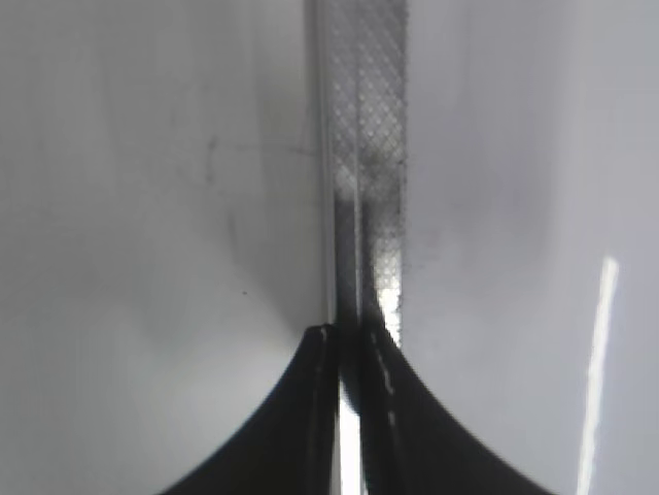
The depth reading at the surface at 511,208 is 12 centimeters.
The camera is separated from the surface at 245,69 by 10 centimeters.
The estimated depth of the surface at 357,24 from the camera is 11 centimeters.
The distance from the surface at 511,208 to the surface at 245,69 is 7 centimeters.
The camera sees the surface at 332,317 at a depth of 12 centimeters.
